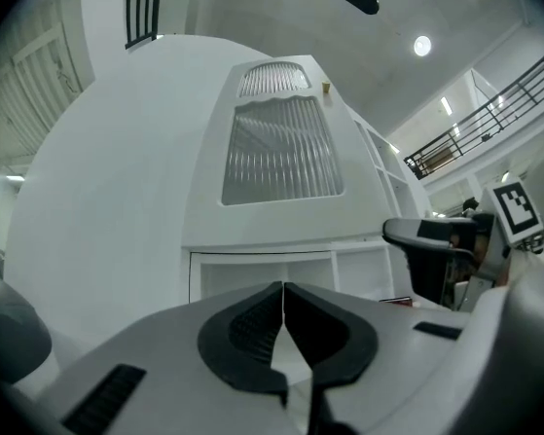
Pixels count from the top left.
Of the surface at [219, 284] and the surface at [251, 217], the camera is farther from the surface at [219, 284].
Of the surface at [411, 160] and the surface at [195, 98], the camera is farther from the surface at [411, 160].
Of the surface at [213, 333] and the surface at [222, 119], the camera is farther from the surface at [222, 119].
